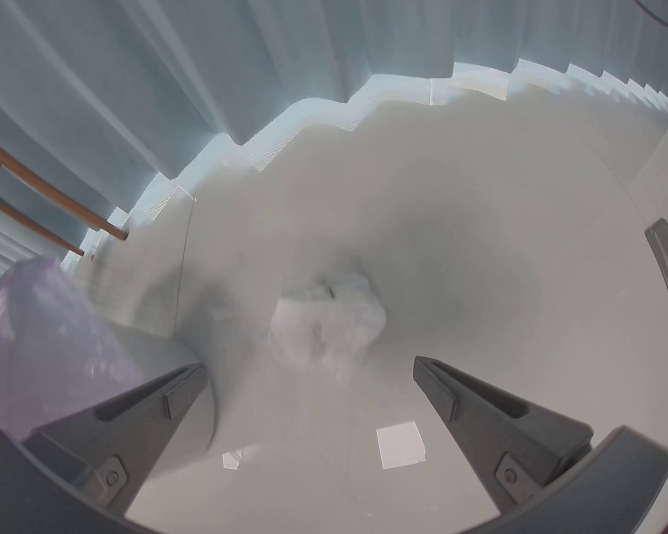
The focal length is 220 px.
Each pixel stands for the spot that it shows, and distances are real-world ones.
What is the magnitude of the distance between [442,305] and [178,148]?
0.56 metres

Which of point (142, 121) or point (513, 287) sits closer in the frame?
point (513, 287)

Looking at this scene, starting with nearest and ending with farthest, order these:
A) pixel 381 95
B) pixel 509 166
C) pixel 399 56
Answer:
pixel 509 166 < pixel 399 56 < pixel 381 95

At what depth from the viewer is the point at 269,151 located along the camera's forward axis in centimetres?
40.8

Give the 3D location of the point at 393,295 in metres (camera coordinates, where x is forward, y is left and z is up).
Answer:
(0.244, -0.065, -0.032)

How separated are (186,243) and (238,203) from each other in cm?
12.7

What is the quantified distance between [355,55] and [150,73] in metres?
0.39

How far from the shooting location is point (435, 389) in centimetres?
8.2

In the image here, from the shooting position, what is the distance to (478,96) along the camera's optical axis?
1.075 feet

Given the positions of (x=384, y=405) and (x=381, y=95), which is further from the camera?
(x=381, y=95)

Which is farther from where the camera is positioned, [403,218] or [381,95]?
[381,95]

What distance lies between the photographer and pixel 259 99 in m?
0.35

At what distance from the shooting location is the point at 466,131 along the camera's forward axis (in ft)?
0.99

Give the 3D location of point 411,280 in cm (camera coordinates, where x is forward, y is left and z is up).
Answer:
(24.5, -8.5, -1.5)

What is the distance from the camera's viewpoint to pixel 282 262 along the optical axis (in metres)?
0.30

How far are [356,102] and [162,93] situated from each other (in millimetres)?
396

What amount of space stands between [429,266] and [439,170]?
0.15m

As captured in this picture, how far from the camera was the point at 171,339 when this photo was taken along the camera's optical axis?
0.29 meters

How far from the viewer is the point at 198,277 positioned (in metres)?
0.33

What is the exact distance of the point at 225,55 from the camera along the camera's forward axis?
25.2 centimetres

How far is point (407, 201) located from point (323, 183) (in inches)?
5.14

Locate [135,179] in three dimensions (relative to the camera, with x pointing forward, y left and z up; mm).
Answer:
(411, 490, 215)

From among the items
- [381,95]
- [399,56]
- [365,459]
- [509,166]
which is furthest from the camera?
[381,95]
